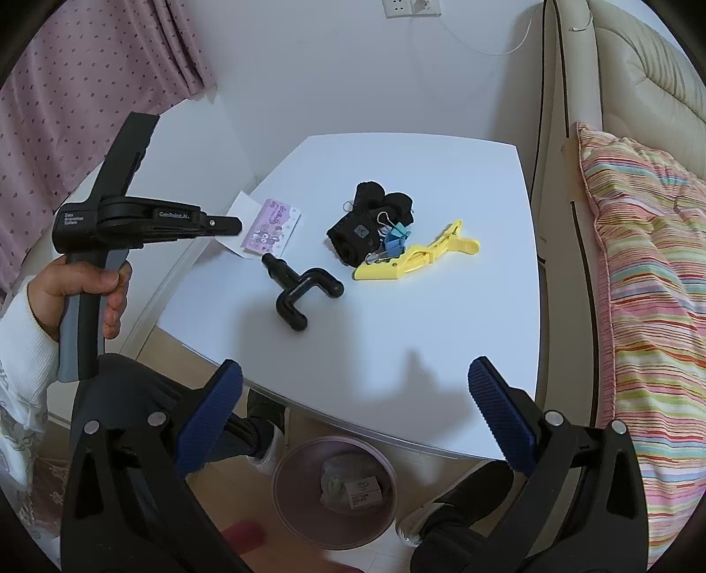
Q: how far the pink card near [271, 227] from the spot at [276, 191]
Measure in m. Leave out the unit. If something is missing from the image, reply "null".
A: 0.097
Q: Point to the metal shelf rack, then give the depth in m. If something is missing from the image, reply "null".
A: null
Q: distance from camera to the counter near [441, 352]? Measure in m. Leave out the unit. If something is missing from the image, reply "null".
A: 0.168
